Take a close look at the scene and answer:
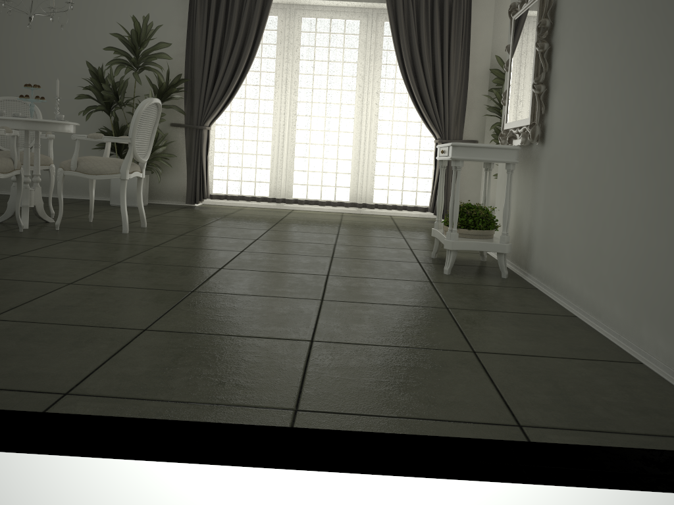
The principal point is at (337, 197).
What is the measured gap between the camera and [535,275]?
3.43 m

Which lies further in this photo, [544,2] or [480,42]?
[480,42]

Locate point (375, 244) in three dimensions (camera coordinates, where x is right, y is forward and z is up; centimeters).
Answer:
(31, 462, -38)

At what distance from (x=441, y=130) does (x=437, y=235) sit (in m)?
2.74

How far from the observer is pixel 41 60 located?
6.94 meters

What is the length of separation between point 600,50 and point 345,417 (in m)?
2.09

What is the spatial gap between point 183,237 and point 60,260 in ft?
3.87

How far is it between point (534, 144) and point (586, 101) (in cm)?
78

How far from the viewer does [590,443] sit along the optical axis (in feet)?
4.72

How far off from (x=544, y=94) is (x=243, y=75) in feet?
13.3

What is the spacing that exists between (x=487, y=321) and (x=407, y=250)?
192cm

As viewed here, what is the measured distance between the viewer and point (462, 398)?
1.67 metres

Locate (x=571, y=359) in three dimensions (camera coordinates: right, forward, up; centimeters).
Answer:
(84, 208, -58)

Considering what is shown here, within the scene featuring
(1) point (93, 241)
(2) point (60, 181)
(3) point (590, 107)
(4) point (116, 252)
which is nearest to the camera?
(3) point (590, 107)

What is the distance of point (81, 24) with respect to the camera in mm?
6898

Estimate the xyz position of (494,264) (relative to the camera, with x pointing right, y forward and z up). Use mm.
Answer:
(1094, 4032, -461)

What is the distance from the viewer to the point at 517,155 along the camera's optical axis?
3.47 meters

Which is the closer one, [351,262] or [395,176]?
[351,262]

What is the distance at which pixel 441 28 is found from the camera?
6.61 meters

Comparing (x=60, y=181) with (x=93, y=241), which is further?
(x=60, y=181)

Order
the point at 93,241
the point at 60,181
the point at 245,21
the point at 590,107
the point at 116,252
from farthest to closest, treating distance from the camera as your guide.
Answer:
the point at 245,21, the point at 60,181, the point at 93,241, the point at 116,252, the point at 590,107

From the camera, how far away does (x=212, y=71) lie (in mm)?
6614

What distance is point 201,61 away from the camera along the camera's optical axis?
664 centimetres
